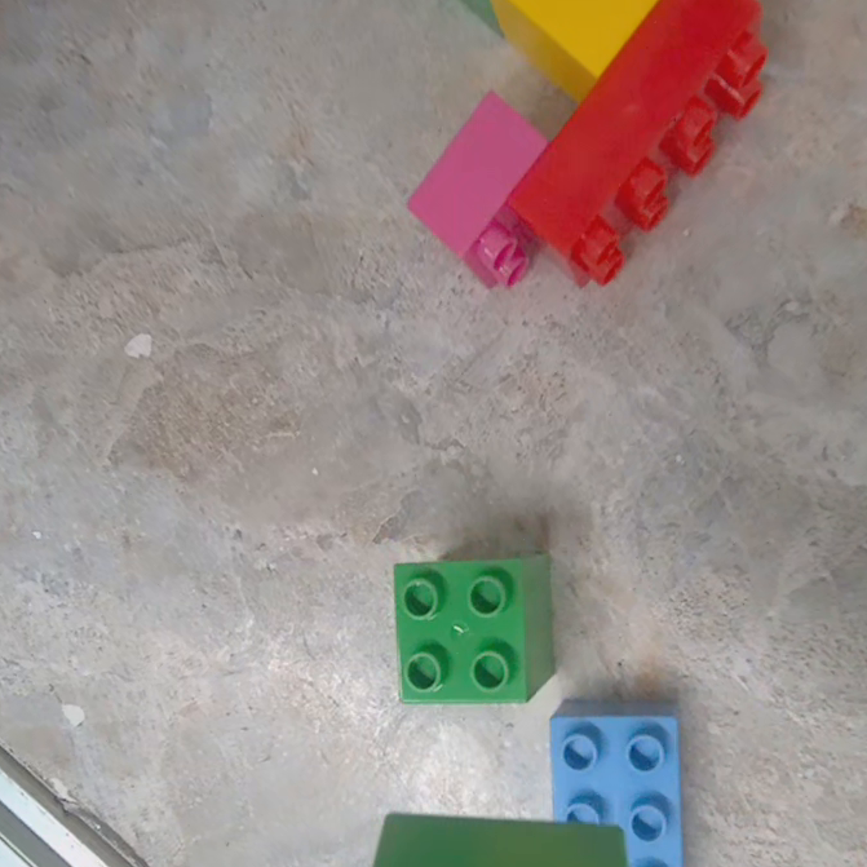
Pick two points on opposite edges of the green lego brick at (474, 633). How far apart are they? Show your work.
True span ~ 3.2 cm
Opposite edges: (470, 562), (478, 702)
Span in the image = sqrt((478 - 470)**2 + (702 - 562)**2) = 140 px
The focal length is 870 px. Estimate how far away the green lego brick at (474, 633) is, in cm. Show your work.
Depth = focal length * true span / span in the image = 870 * 3.2 / 140 = 19.9 cm
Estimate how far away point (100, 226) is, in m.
0.270
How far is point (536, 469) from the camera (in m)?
0.237
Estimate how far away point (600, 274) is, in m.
0.221
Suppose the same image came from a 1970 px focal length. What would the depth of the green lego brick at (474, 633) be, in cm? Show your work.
Depth = focal length * true span / span in the image = 1970 * 3.2 / 140 = 45.0 cm
